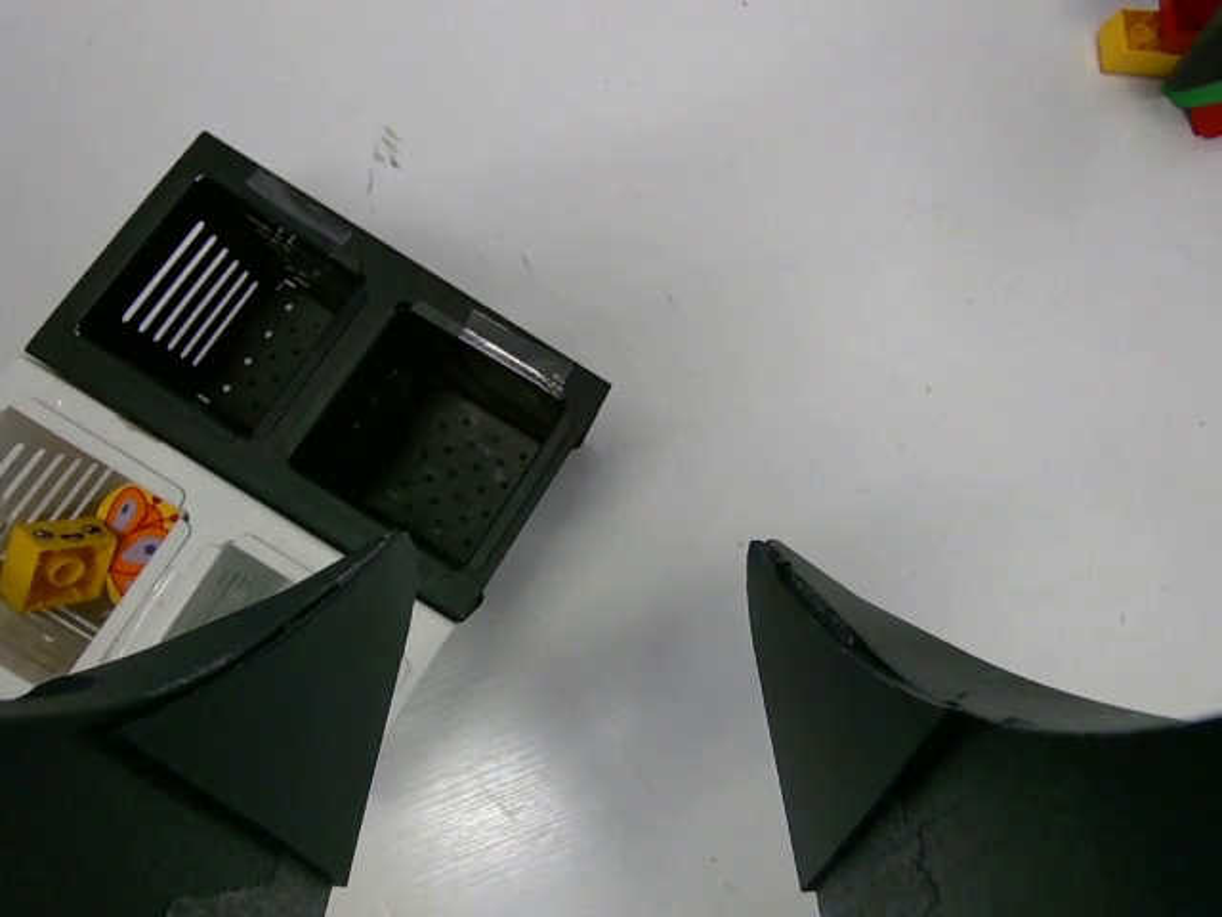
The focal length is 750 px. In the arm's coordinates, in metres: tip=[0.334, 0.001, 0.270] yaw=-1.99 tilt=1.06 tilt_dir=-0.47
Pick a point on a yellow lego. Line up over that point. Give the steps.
Yellow lego: pixel (54, 556)
Spot straight below the gripper: (551, 577)
Gap right in the picture ~ -0.207 m
Gap up in the picture ~ 0.003 m
Picture right, in the arm's axes = (cos(yaw), sin(yaw)) = (cos(-1.99), sin(-1.99)) = (-0.407, -0.913)
Picture up, in the arm's axes = (-sin(yaw), cos(yaw)) = (0.913, -0.407)
Move = gap right * picture right + gap up * picture up = -0.207 * (-0.407, -0.913) + 0.003 * (0.913, -0.407) = (0.087, 0.188) m
Target = tip + move = (0.334, 0.001) + (0.087, 0.188) = (0.421, 0.189) m
Distance to move = sqrt(0.087**2 + 0.188**2) = 0.207 m
Lined up to begin with (within 0.02 m)? 0.207 >= 0.02, so no
